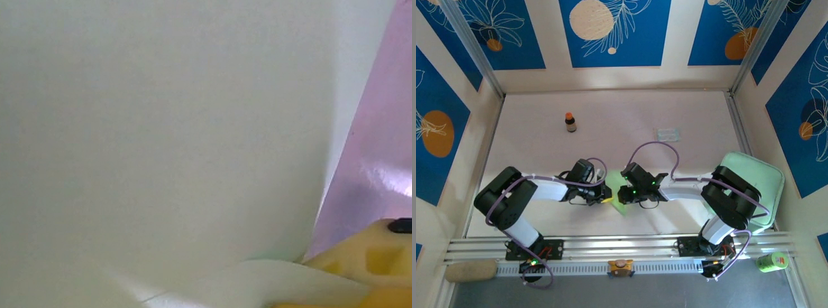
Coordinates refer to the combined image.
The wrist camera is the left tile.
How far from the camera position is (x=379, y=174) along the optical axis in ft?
0.524

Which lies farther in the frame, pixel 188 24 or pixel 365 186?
pixel 365 186

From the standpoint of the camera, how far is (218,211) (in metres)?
0.084

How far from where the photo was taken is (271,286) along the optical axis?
0.107 metres

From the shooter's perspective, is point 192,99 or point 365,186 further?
point 365,186

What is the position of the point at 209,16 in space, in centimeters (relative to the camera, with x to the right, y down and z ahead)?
(0.0, -2.0, 6.5)

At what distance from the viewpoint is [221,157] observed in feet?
0.259

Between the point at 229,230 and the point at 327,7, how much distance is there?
0.049 meters

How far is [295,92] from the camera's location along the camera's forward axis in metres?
0.092

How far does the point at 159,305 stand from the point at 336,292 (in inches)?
2.08

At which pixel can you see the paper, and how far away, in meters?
[111, 130], 0.057 meters

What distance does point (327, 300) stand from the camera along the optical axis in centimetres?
11.2

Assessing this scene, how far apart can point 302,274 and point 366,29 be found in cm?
6.1

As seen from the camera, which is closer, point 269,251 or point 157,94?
point 157,94

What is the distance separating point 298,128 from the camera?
0.098m

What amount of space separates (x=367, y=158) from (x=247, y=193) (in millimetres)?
69

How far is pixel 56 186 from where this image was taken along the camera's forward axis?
0.053 m

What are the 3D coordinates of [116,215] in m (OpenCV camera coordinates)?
(-0.013, 0.009, 0.063)
